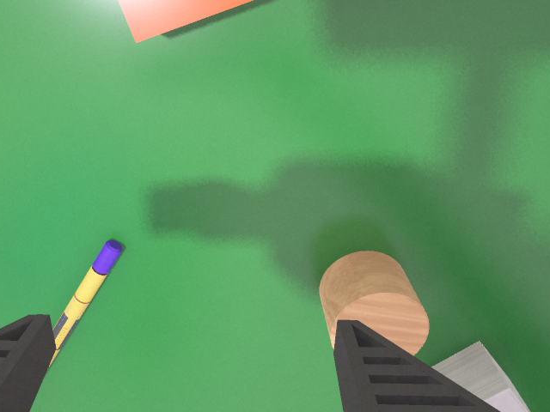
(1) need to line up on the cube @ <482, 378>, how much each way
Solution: 4.7 inches right, 4.3 inches down
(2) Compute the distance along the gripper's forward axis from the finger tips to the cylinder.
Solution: 3.3 inches
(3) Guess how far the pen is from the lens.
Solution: 8.8 inches
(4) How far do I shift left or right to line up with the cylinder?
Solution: 2.3 inches right
